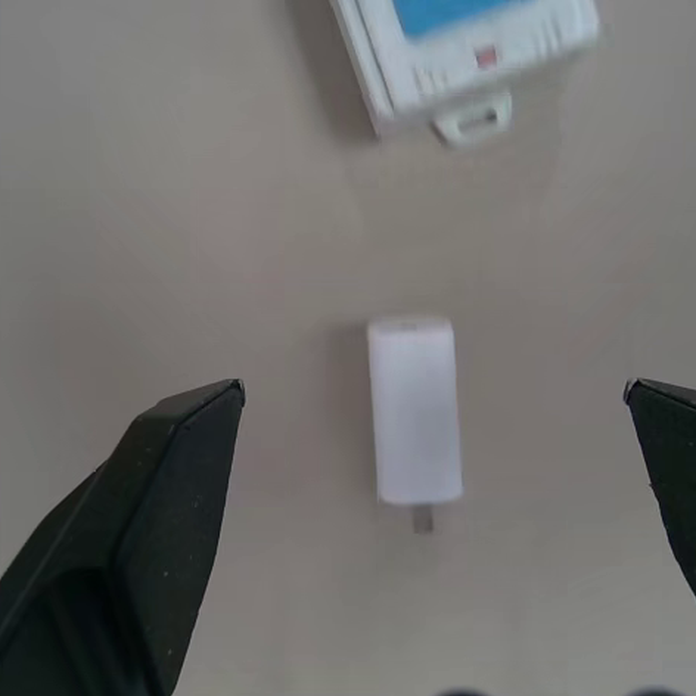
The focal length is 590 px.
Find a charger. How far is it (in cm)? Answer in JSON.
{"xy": [416, 412], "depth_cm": 15.0}
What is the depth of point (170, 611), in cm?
6.9
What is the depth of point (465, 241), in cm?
17.6
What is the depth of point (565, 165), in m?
0.169
